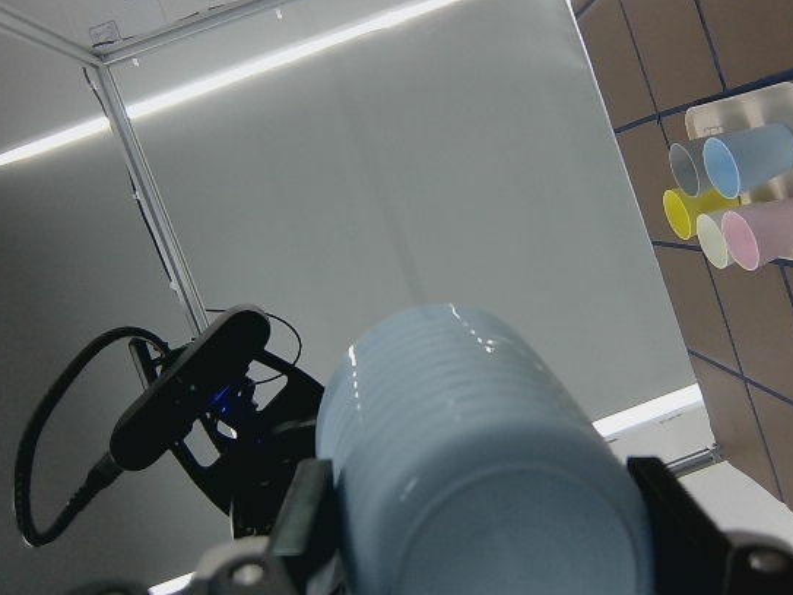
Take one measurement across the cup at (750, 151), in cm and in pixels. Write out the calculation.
Actual size ~ 6.4 cm
Endpoints: (746, 131), (759, 185)
Size in pixels = sqrt((759 - 746)**2 + (185 - 131)**2) = 56 px
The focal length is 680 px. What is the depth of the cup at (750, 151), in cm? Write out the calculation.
Depth = focal length * actual size / size in pixels = 680 * 6.4 / 56 = 77.7 cm
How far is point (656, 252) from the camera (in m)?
1.380
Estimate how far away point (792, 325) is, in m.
0.948
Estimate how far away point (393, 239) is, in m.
2.537
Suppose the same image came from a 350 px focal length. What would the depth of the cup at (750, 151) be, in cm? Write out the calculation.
Depth = focal length * actual size / size in pixels = 350 * 6.4 / 56 = 40.0 cm
